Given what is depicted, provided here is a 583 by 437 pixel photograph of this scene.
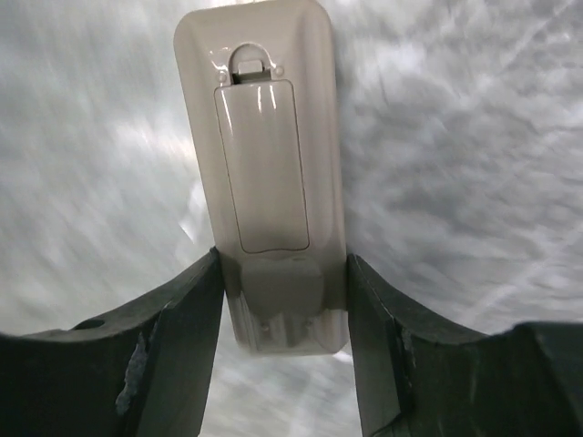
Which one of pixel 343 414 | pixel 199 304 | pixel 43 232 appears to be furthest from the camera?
pixel 343 414

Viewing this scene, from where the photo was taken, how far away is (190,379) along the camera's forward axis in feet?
0.33

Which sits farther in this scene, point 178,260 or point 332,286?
point 178,260

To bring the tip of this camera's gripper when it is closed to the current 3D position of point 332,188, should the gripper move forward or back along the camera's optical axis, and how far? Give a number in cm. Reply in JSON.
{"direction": "back", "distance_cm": 2.8}

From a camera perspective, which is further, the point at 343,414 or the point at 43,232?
the point at 343,414

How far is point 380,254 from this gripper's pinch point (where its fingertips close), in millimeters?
40

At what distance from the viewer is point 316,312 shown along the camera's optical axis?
13.7cm

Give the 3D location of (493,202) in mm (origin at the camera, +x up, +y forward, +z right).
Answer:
(5, 139, 76)

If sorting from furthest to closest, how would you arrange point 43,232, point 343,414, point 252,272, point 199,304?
point 343,414 > point 43,232 > point 252,272 > point 199,304

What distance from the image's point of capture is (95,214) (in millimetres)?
148

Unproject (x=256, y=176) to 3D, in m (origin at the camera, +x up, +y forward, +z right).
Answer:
(0.013, 0.116, -0.014)

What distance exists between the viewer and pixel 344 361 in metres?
0.17

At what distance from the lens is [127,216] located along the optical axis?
14.8 centimetres

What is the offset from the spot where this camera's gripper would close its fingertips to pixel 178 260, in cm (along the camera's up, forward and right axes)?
(-0.1, 0.5, -4.6)

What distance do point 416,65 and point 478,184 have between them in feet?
0.17

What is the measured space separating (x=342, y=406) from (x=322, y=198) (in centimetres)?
12.0

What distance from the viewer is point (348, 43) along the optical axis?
12.1 centimetres

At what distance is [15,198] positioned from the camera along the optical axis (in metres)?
0.15

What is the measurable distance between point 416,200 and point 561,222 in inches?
2.32

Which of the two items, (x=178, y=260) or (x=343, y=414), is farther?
(x=343, y=414)

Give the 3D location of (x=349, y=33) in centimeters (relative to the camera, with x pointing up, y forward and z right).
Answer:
(6.2, 12.0, 1.7)

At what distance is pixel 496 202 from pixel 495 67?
50mm

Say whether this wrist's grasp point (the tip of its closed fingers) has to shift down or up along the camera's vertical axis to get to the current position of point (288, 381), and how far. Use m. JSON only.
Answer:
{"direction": "down", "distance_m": 0.063}

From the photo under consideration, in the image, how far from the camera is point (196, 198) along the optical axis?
0.14 metres

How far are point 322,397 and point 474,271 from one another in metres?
0.10

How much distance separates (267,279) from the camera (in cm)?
13.2

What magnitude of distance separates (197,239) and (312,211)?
5.7cm
